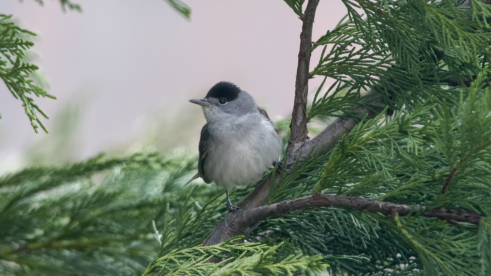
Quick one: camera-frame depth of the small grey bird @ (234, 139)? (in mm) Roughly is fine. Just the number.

359

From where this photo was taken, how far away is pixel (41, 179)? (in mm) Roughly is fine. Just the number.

293

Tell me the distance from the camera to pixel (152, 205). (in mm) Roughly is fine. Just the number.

305

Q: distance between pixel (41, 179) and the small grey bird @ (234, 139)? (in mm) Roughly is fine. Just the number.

127

